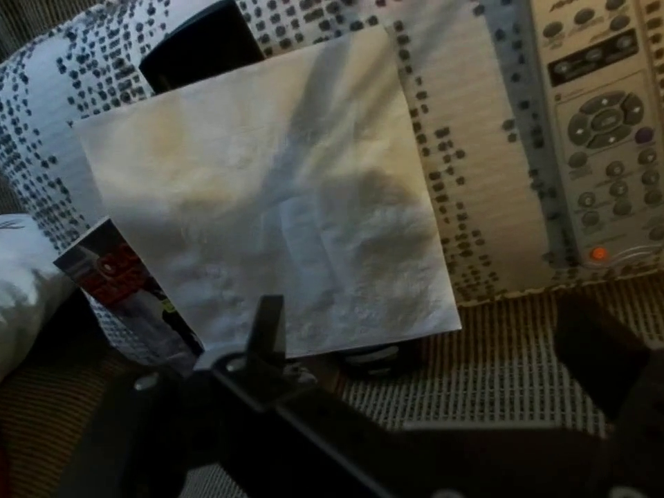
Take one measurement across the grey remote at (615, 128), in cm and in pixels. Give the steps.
Physical size ≈ 4.6 cm
Endpoints: (553, 139), (662, 120)
Size in the image = √((662 − 553)² + (139 − 120)²) = 111 px
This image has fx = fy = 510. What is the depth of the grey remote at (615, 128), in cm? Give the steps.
Distance = focal length × physical size ÷ size in the image = 510 × 4.6 ÷ 111 = 21.1 cm
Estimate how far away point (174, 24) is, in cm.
27.6
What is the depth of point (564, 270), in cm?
28.5
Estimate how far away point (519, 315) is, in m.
0.32
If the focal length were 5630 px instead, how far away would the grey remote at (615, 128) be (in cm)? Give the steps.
Distance = focal length × physical size ÷ size in the image = 5630 × 4.6 ÷ 111 = 233.3 cm
